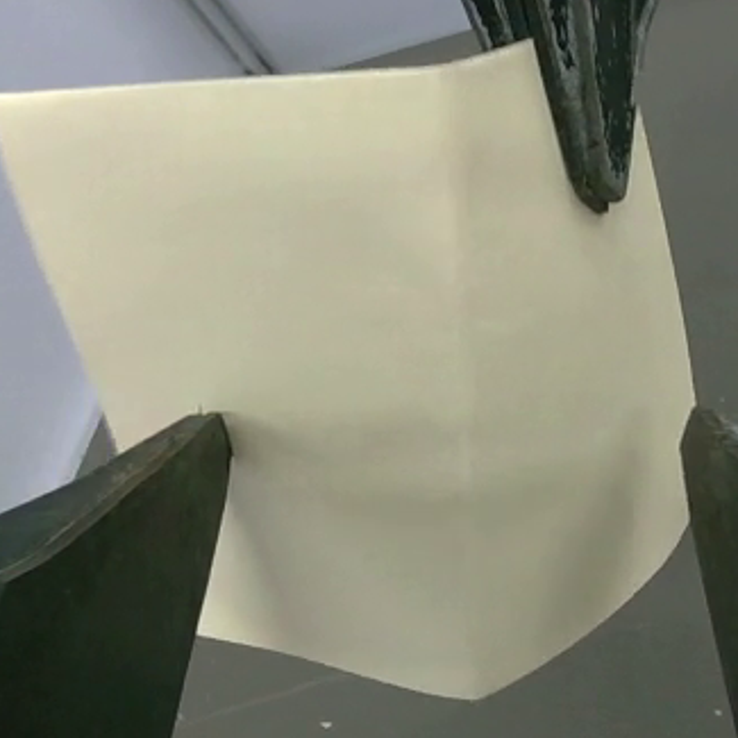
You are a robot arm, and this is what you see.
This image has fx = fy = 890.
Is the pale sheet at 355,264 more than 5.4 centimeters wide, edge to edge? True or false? True.
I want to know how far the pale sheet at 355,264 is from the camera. Approximately 12.7 centimeters.
